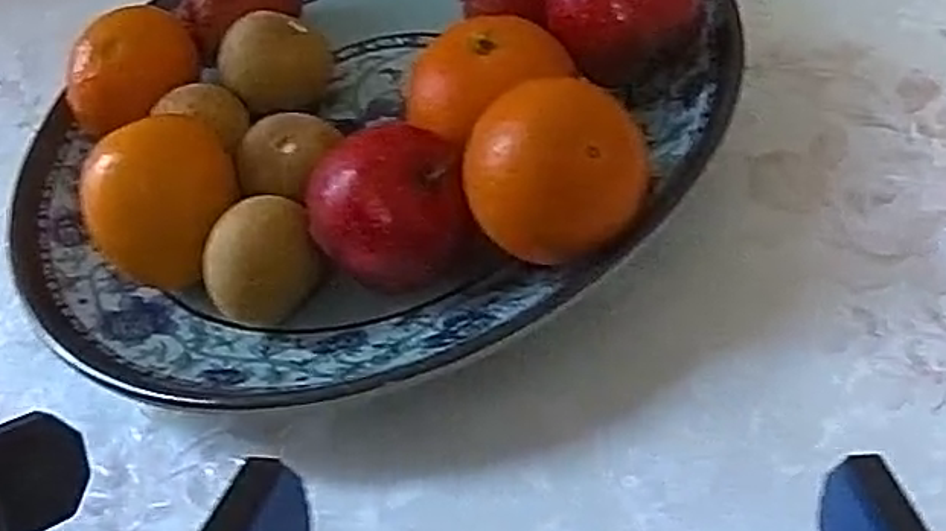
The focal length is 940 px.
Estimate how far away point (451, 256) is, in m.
0.16
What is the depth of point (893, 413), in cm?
14.8
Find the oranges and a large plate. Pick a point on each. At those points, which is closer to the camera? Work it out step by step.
Oranges: at (556, 166), depth ≈ 14.9 cm
Large plate: at (690, 136), depth ≈ 18.0 cm
Depths: 14.9 < 18.0
Closer to the camera: oranges
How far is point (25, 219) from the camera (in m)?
0.19
